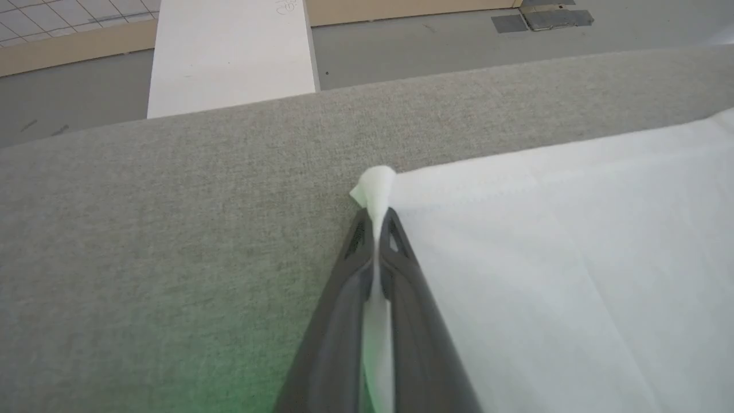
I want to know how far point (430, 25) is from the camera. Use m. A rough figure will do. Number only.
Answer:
0.61
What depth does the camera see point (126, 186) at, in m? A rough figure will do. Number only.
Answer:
0.11
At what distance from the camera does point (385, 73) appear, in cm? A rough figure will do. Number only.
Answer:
58
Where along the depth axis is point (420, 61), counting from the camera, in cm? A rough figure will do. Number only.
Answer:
58
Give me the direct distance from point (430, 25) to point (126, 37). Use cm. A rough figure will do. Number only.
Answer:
63
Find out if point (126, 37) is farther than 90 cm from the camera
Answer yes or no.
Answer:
no
